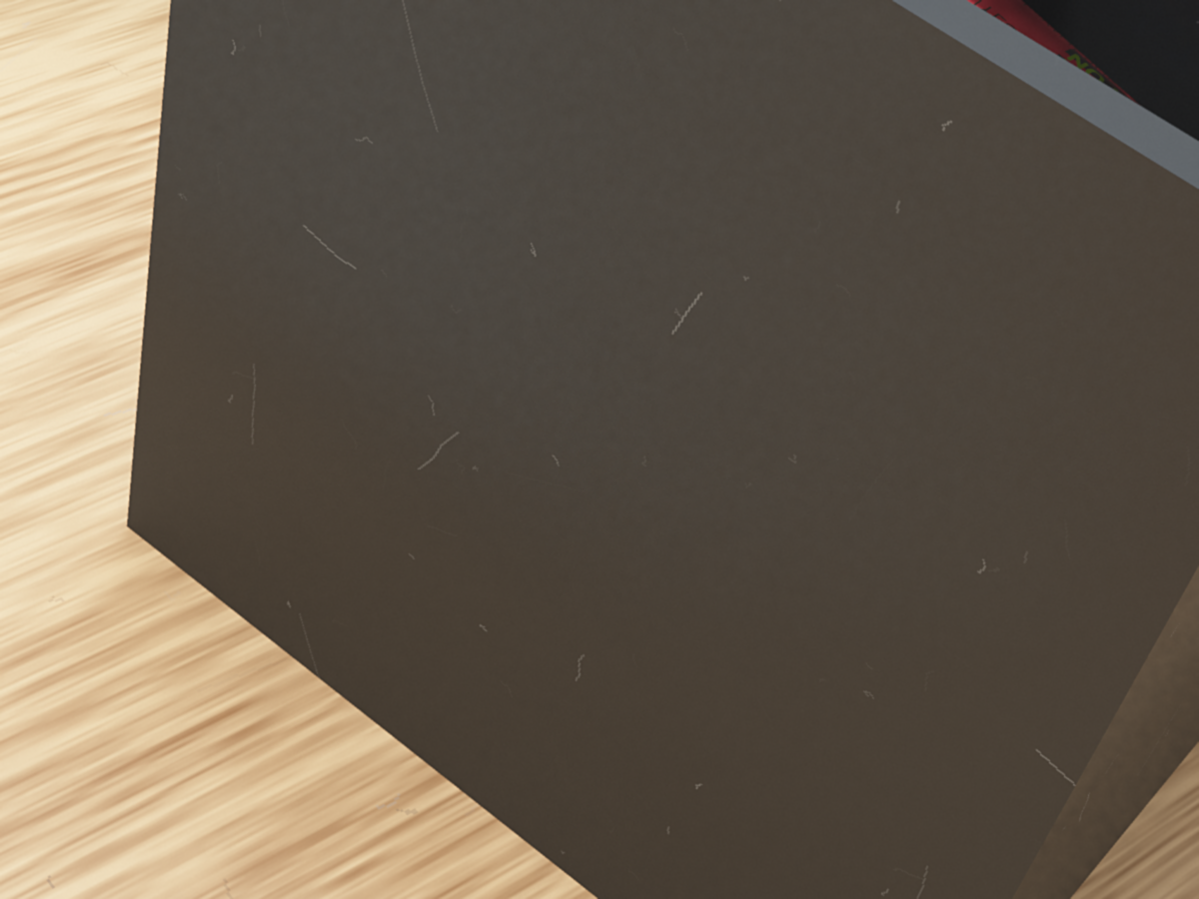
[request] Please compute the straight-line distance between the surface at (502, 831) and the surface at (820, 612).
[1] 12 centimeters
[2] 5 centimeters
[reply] [1]
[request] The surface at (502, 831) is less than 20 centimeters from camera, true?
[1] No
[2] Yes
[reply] [1]
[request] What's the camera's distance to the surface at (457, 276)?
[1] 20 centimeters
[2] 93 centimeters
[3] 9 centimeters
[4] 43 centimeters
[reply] [4]
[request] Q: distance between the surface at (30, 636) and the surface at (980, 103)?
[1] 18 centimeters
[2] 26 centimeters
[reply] [2]
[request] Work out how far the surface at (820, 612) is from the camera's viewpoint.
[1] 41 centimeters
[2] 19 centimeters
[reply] [1]
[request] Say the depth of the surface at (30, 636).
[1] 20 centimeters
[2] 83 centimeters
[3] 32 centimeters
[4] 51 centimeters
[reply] [4]
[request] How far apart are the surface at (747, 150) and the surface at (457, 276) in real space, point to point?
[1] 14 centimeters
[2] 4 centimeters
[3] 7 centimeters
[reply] [3]
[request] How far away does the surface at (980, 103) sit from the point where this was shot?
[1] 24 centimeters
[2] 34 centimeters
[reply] [2]
